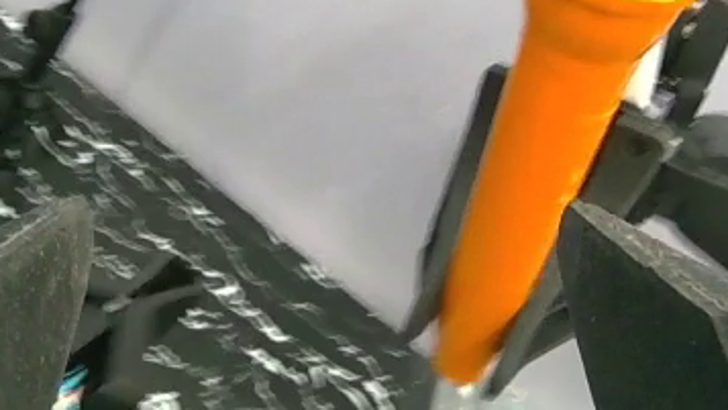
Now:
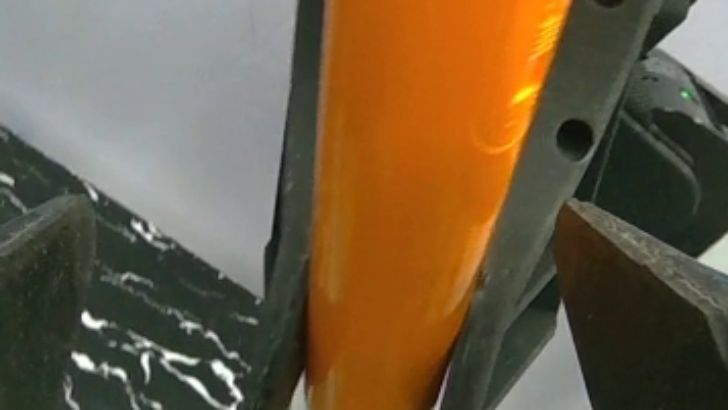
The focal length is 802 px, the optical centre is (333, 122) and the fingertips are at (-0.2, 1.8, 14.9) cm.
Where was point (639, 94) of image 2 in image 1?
[718, 148]
